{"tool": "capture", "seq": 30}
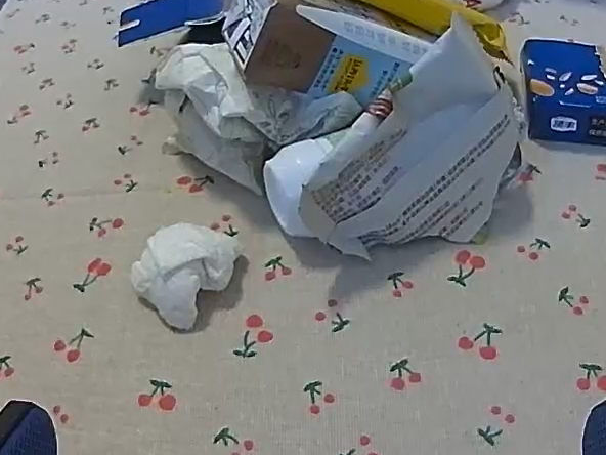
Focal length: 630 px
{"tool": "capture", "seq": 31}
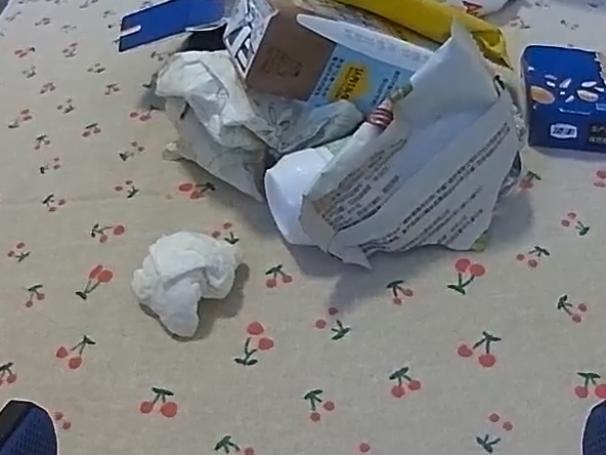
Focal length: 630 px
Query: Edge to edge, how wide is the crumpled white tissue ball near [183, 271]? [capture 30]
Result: 1.2 in.
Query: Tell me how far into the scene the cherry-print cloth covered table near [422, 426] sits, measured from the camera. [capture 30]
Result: 7.7 in.
